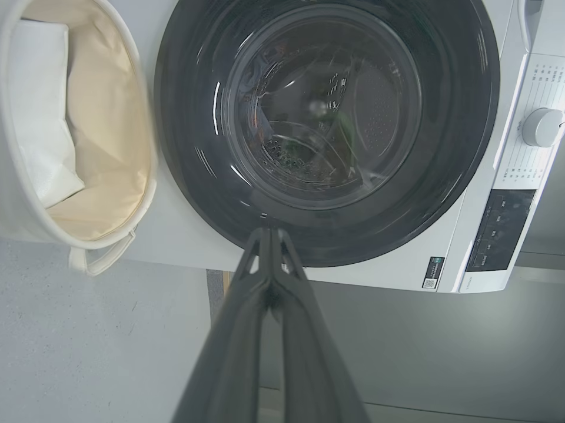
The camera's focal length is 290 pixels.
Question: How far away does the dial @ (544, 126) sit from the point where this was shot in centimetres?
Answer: Looks like 37.4 centimeters.

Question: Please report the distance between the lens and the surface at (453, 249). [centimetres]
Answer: The camera is 49.1 centimeters from the surface at (453, 249).

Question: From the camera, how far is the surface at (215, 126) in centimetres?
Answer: I'd say 45.5 centimeters.

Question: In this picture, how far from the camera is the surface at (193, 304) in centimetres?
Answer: Looks like 132.0 centimeters.

